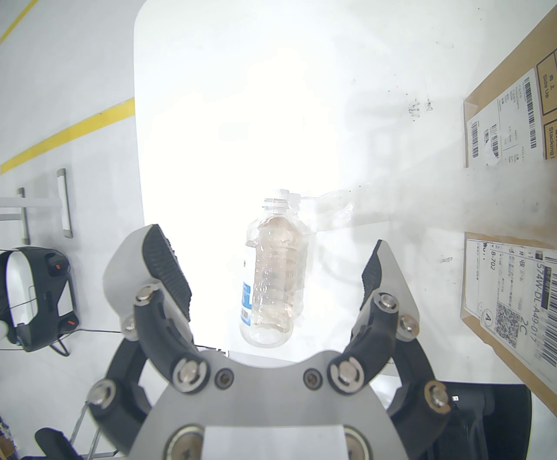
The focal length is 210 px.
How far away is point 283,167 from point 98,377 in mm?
2054

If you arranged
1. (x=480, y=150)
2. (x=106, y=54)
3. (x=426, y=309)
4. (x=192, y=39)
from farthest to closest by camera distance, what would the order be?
(x=106, y=54)
(x=192, y=39)
(x=426, y=309)
(x=480, y=150)

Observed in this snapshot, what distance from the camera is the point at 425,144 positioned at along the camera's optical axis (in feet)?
0.713

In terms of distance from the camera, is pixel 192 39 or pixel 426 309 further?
pixel 192 39

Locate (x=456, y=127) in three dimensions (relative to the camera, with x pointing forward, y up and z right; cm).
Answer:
(20.6, 11.1, 19.7)

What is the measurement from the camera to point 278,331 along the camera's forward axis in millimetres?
246

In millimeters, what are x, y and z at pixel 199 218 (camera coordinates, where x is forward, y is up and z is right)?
(315, 21, -109)

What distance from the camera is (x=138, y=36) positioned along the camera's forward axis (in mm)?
323

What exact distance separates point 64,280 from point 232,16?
1852mm

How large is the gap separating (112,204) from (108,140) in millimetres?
387

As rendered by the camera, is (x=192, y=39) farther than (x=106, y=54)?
No

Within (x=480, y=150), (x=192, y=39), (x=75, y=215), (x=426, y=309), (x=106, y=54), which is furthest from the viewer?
(x=75, y=215)

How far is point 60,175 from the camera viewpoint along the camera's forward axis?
1346mm

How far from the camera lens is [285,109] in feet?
0.855

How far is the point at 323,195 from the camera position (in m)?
0.256

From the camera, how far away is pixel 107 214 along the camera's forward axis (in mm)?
1256

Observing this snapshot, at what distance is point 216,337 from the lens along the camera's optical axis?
32.5cm

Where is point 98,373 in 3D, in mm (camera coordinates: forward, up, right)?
(1406, -1026, -1255)

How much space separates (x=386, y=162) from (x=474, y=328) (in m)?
0.193

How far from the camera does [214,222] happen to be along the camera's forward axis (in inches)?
12.09

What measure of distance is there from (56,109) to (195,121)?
1895 millimetres

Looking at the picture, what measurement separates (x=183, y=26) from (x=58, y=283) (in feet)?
5.794

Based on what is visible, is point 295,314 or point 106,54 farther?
point 106,54
